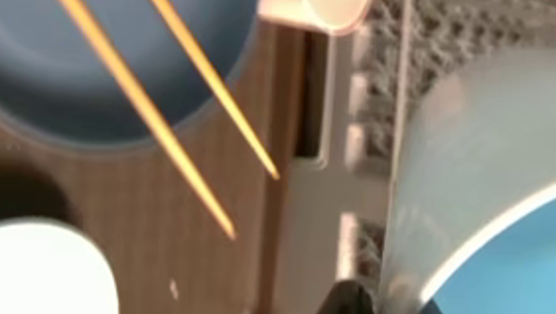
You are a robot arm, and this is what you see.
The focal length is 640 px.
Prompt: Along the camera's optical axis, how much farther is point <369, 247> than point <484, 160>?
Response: Approx. 0.426 m.

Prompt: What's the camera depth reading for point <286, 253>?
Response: Approx. 0.547 m.

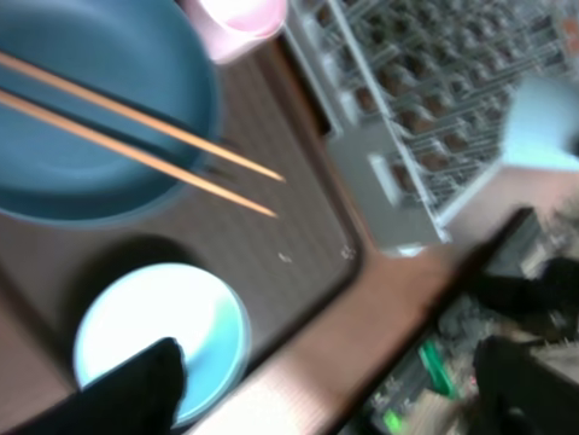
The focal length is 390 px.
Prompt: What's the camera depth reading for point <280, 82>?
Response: Approx. 0.416 m.

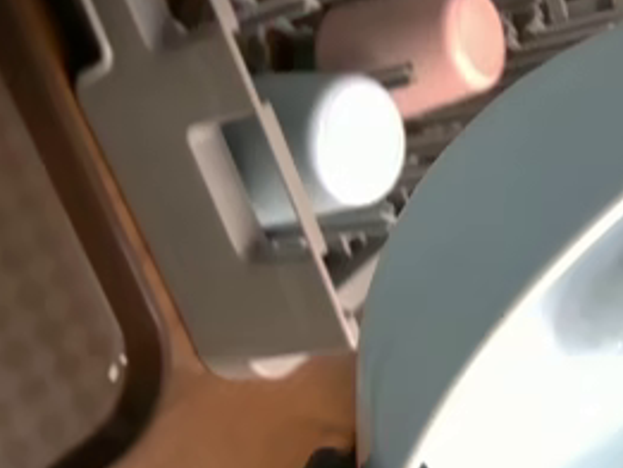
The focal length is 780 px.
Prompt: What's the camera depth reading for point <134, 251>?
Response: Approx. 0.354 m.

